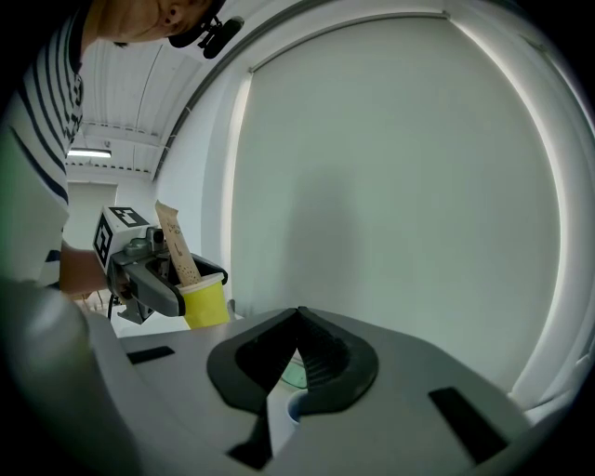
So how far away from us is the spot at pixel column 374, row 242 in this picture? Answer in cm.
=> Approximately 36.7 centimeters.
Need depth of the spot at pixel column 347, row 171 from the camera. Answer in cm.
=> Somewhere near 40.2 centimeters.
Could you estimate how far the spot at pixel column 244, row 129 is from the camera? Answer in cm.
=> 68.9 centimeters.
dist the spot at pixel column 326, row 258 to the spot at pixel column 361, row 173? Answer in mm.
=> Around 286 millimeters, point to point.
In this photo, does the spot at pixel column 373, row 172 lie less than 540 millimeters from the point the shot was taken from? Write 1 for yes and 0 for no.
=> 1
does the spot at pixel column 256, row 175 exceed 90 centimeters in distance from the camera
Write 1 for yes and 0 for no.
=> 0
